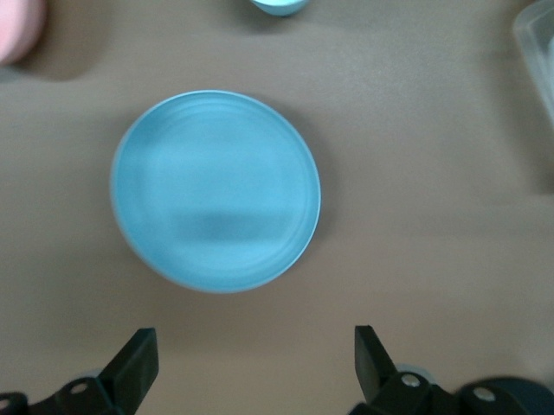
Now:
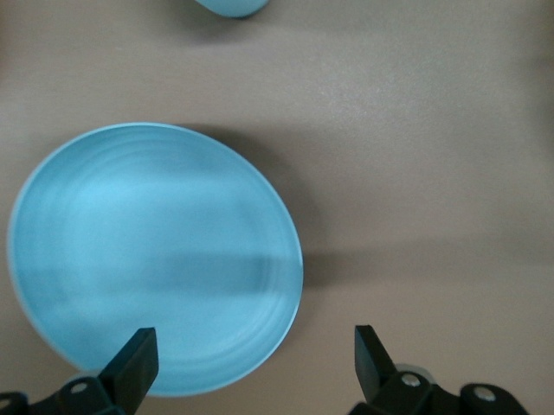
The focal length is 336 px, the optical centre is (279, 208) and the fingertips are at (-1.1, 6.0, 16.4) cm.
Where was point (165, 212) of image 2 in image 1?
[224, 161]
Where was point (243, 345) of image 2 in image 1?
[269, 262]
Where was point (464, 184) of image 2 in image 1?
[438, 144]
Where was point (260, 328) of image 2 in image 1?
[277, 254]
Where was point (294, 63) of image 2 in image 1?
[320, 50]
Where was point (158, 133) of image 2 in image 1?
[224, 98]
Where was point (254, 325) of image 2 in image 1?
[274, 252]
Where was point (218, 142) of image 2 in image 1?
[267, 106]
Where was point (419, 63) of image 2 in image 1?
[410, 53]
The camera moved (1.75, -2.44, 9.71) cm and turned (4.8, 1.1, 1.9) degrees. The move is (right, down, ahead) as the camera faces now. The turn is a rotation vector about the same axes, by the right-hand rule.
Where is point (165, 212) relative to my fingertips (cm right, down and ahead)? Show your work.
In image 1: (224, 161)
Lens distortion: small
Corrected for the turn = (224, 161) rotated by (-4.8, -1.1, -1.9) degrees = (217, 191)
Shift in x = 217 - 165 = 52 px
Pixels from centre = 217 - 279 = -62 px
Depth = (focal length * move right - pixels from centre * move ahead) / shift = (336 * 1.75 - (-62) * 9.71) / 52 = (588 - (-602.02)) / 52 = 1190.02 / 52 = 22.9 cm
Right of the camera = (x - centre x) * depth / focal length = (165 - 279) * 22.9 / 336 = -7.8 cm
Down from the camera = (y - centre y) * depth / focal length = (212 - 208) * 22.9 / 336 = 0.3 cm
Offset = (right, down, depth) - fingertips = (-7.8, 0.3, 22.9) - (-1.1, 6.0, 16.4) = (-6.7, -5.7, 6.5) cm
Between the fingers? no
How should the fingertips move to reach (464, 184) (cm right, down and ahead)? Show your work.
In image 1: (438, 144)
Lens distortion: small
Corrected for the turn = (438, 144) rotated by (-4.8, -1.1, -1.9) degrees = (427, 168)
Shift in x = 427 - 464 = -37 px
Pixels from centre = 427 - 279 = 148 px
Depth = (focal length * move right - pixels from centre * move ahead) / shift = (336 * 1.75 - 148 * 9.71) / (-37) = (588 - 1437.08) / (-37) = -849.08 / (-37) = 22.9 cm
Right of the camera = (x - centre x) * depth / focal length = (464 - 279) * 22.9 / 336 = 12.6 cm
Down from the camera = (y - centre y) * depth / focal length = (184 - 208) * 22.9 / 336 = -1.6 cm
Offset = (right, down, depth) - fingertips = (12.6, -1.6, 22.9) - (-1.1, 6.0, 16.4) = (13.7, -7.6, 6.5) cm
Between the fingers? no
